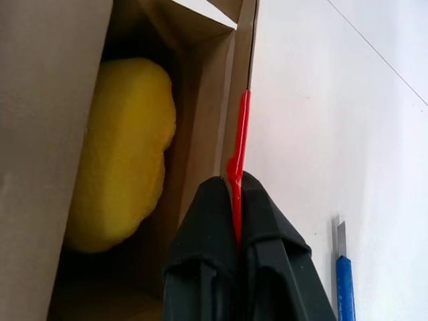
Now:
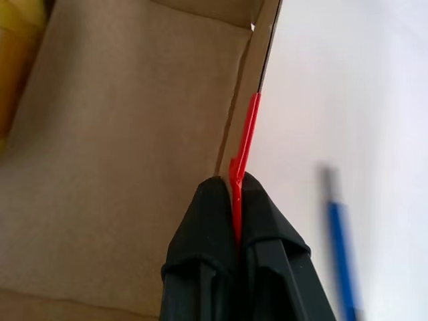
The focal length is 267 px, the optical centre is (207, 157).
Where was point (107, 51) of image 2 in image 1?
hidden
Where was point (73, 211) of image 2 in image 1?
hidden
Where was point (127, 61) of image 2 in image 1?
hidden
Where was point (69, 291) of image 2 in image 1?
out of view
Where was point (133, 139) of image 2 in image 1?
hidden
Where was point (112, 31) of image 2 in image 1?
hidden
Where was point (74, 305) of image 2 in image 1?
out of view
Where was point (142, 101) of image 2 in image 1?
hidden
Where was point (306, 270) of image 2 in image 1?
on the gripper
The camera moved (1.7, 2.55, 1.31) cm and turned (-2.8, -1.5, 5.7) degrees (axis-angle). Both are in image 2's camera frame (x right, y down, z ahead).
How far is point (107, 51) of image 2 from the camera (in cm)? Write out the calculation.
In image 1: hidden, so can't triangulate
Depth by eye ≈ 18.6 cm
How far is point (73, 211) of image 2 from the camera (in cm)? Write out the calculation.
In image 1: hidden, so can't triangulate
Depth by eye ≈ 16.6 cm
